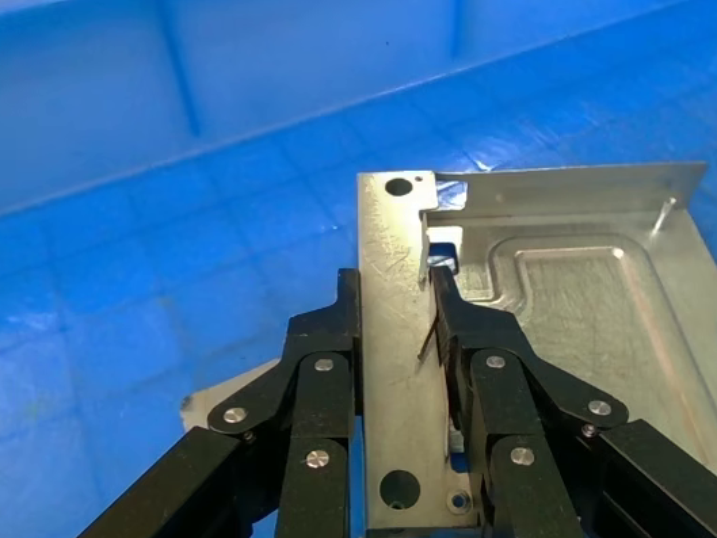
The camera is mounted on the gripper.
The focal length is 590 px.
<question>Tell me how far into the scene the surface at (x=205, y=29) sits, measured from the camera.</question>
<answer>about 12.6 inches</answer>
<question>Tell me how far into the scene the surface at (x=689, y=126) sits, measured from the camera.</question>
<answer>about 14.7 inches</answer>
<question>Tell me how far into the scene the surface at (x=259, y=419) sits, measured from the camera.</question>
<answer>about 4.2 inches</answer>
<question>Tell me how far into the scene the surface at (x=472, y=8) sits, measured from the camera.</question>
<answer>about 15.4 inches</answer>
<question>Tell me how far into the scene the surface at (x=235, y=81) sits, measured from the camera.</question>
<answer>about 13.8 inches</answer>
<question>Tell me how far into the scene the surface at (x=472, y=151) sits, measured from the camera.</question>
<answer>about 14.3 inches</answer>
